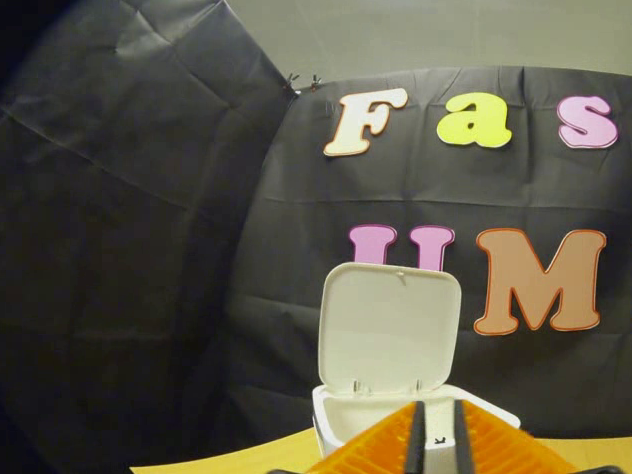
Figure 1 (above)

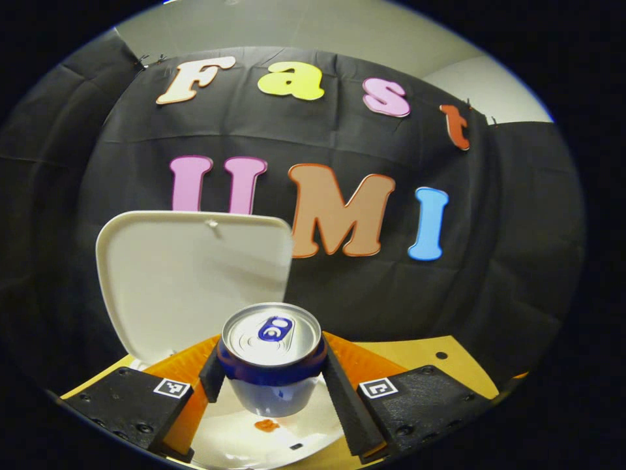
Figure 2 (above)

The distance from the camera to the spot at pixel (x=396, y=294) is 68cm.
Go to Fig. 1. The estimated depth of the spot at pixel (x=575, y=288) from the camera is 54cm.
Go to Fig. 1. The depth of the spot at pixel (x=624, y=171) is 51cm.
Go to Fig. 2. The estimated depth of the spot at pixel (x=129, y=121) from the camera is 42cm.
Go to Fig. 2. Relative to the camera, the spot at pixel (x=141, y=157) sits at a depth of 46cm.
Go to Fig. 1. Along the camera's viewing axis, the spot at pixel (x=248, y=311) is 101cm out.
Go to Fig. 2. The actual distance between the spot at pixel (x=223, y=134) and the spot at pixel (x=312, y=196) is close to 35cm.
